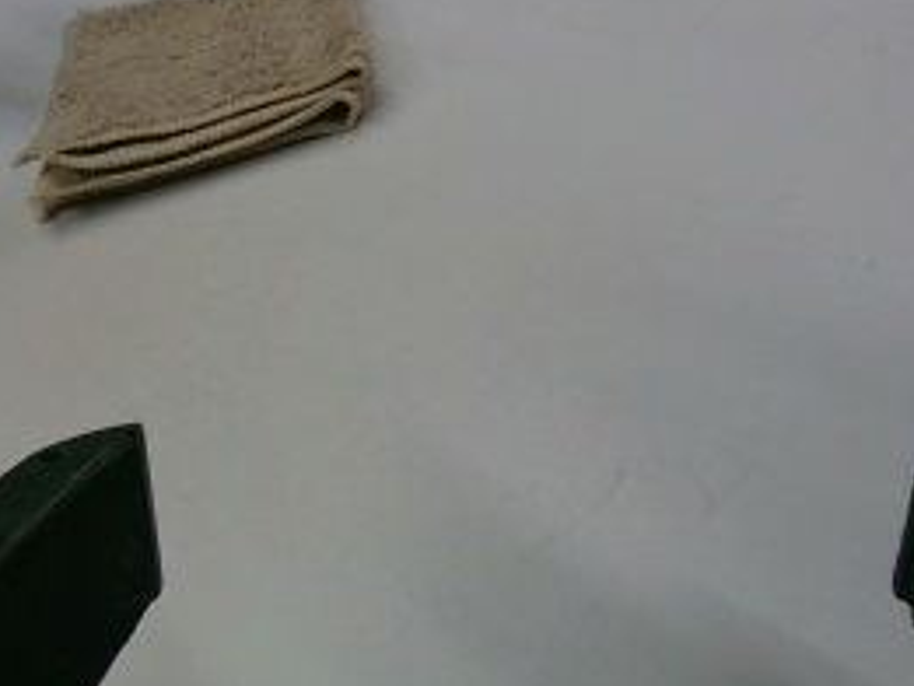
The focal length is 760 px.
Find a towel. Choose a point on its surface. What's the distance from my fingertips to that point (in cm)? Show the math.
Where the fingertips would meet: at (513, 453), depth ~ 11.2 cm
Towel: at (215, 75), depth ~ 28.1 cm
Ahead = object depth - fingertip depth = 28.1 - 11.2 = 16.9 cm
Right of the fingertips ~ -9.7 cm
Down from the fingertips ~ -12.8 cm
Distance = sqrt(ahead**2 + right**2 + down**2) = sqrt(16.9**2 + (-9.7)**2 + (-12.8)**2) = 23.3 cm
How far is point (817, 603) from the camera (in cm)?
13.2
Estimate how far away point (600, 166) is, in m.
0.223
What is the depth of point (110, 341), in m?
0.221
